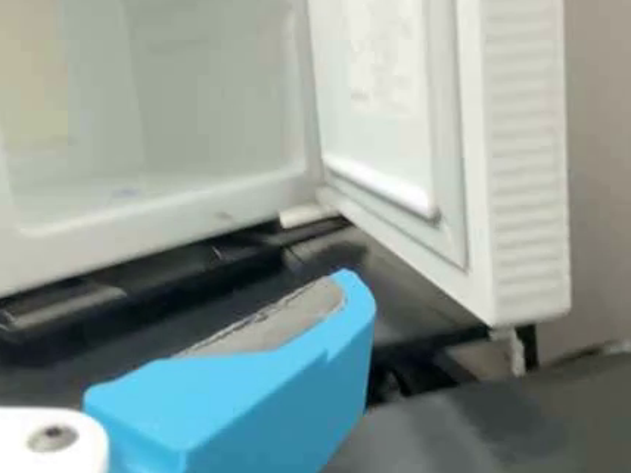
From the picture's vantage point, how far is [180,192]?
0.520m

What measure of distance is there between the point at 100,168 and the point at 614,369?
1.952 feet

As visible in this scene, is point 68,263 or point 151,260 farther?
point 151,260

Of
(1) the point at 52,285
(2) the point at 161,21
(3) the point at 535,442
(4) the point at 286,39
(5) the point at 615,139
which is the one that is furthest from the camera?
(2) the point at 161,21

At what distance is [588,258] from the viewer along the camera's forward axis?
0.429 m

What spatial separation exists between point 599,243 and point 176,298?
11.23 inches

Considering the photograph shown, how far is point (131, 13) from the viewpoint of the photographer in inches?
28.42

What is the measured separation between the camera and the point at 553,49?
0.260m

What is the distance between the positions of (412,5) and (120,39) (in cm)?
51.2

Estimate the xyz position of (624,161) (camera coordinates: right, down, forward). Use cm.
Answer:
(17.8, -4.4, 39.0)

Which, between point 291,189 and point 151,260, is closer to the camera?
point 151,260

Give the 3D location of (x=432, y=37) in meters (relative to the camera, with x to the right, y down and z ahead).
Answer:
(0.050, -0.086, 0.278)

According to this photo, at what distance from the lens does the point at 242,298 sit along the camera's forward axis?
46.4 cm

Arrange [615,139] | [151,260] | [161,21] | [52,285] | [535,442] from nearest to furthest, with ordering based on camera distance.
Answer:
[535,442], [615,139], [52,285], [151,260], [161,21]

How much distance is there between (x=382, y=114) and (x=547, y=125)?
0.457 feet

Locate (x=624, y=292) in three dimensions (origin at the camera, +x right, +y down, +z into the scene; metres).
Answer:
(0.183, 0.033, 0.407)

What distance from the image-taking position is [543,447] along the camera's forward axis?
0.254m

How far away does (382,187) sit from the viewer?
0.388 metres

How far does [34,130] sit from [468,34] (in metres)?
0.569

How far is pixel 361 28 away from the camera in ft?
1.350

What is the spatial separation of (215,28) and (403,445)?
19.37 inches

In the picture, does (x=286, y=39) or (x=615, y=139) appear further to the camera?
(x=286, y=39)

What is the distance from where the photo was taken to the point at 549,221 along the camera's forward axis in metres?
0.274
